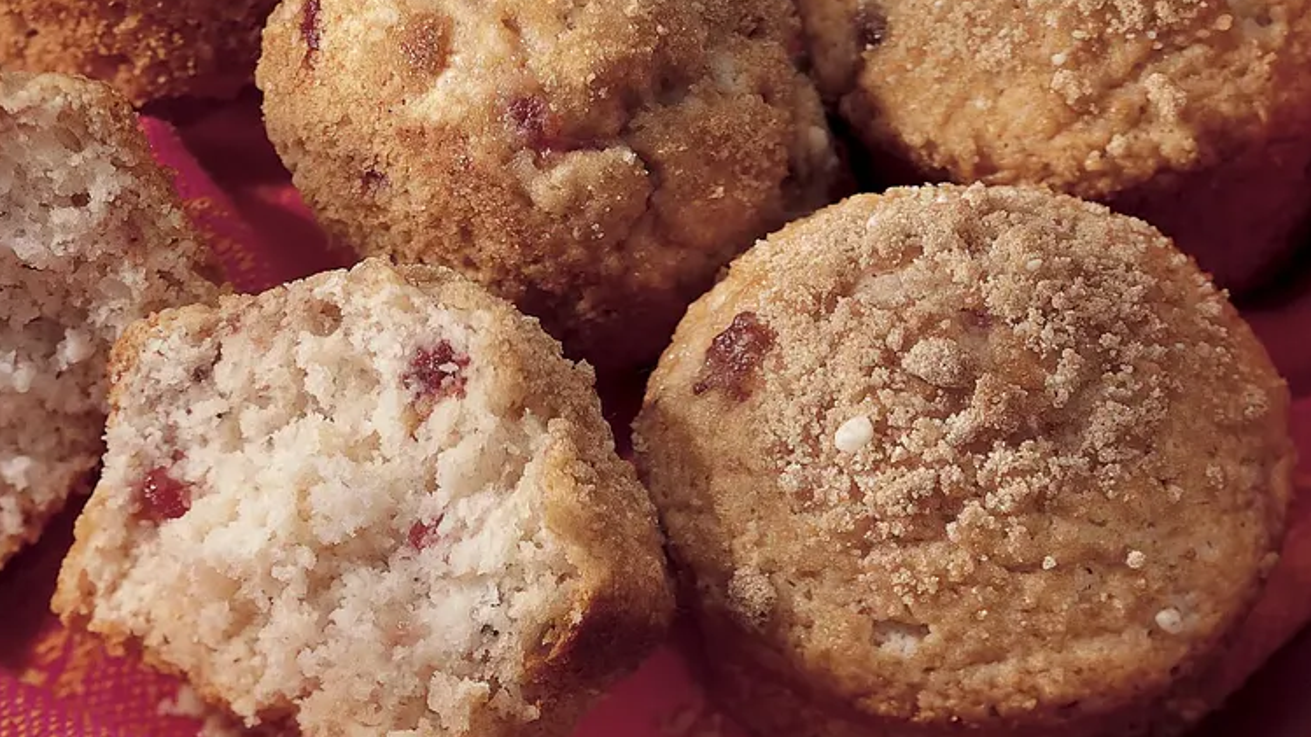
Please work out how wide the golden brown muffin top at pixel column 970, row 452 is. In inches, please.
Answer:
Approx. 2.6in.
